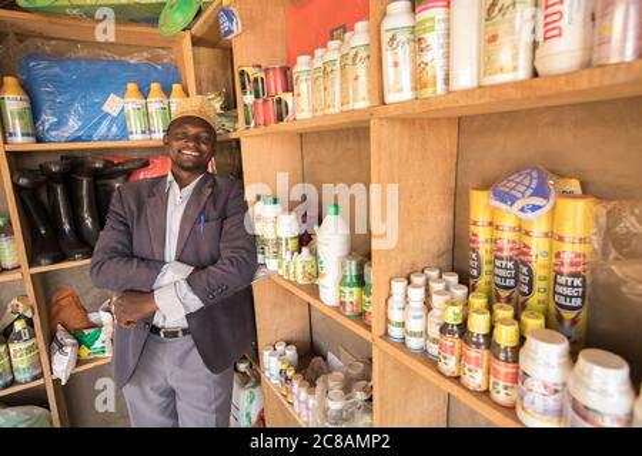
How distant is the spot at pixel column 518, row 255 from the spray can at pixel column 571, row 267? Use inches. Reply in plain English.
The real-world distance between the spray can at pixel column 571, row 267 and the spot at pixel column 518, row 255 is approximately 3.6 in.
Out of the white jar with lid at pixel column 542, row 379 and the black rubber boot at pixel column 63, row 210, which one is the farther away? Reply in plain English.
Of the white jar with lid at pixel column 542, row 379 and the black rubber boot at pixel column 63, row 210, the more distant from the viewpoint is the black rubber boot.
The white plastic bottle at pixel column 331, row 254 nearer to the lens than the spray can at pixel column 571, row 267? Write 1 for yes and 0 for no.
0
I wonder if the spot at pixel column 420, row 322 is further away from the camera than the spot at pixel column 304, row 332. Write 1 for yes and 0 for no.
0
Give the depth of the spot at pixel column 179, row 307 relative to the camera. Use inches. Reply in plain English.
Relative to the camera, the spot at pixel column 179, row 307 sits at a depth of 54.0 in.
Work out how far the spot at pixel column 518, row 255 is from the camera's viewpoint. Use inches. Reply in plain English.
The spot at pixel column 518, row 255 lies at roughly 32.1 in from the camera.
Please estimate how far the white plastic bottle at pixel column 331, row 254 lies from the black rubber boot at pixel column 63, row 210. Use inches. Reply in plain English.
The real-world distance between the white plastic bottle at pixel column 331, row 254 and the black rubber boot at pixel column 63, row 210 is approximately 50.9 in.
